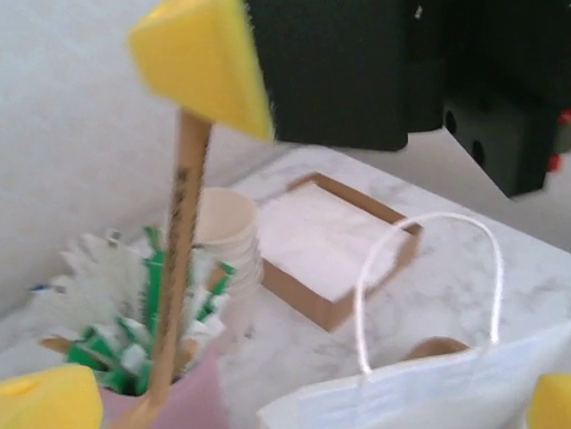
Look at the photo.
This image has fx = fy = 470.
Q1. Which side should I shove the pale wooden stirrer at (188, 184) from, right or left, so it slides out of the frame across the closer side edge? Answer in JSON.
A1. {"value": "right"}

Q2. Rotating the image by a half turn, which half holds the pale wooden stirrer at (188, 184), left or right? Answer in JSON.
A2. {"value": "right"}

